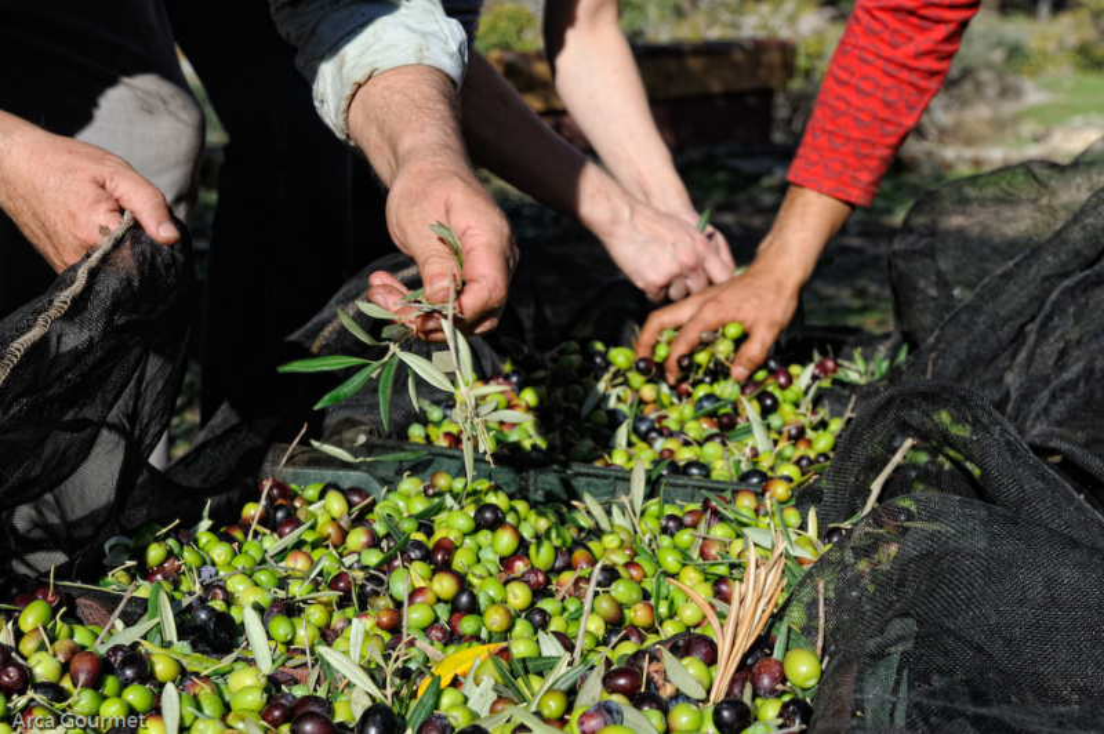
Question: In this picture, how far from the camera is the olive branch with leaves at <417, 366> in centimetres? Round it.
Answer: 100

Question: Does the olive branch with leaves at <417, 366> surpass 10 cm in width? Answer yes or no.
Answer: Yes.

